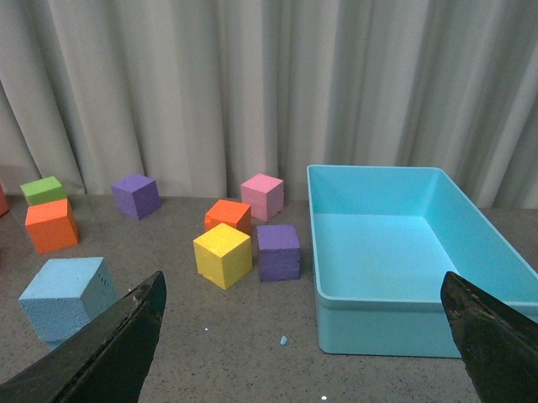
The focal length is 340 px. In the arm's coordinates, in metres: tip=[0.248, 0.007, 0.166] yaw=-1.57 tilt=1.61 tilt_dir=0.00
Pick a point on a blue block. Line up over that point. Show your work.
Blue block: at (71, 290)
Where the gripper would land: below the picture
Offset right in the picture ≈ -0.202 m
Offset up in the picture ≈ 0.165 m
Picture right, in the arm's axes = (cos(yaw), sin(yaw)) = (cos(-1.57), sin(-1.57)) = (0.001, -1.000)
Picture up, in the arm's axes = (-sin(yaw), cos(yaw)) = (1.000, 0.001)
Move = offset right · picture right + offset up · picture up = -0.202 · (0.001, -1.000) + 0.165 · (1.000, 0.001) = (0.165, 0.202) m
Goal = tip + move = (0.248, 0.007) + (0.165, 0.202) = (0.413, 0.209) m
Distance to move = √(0.165² + 0.202²) = 0.261 m
Lined up to begin with (within 0.02 m)? 0.261 ≥ 0.02, so no
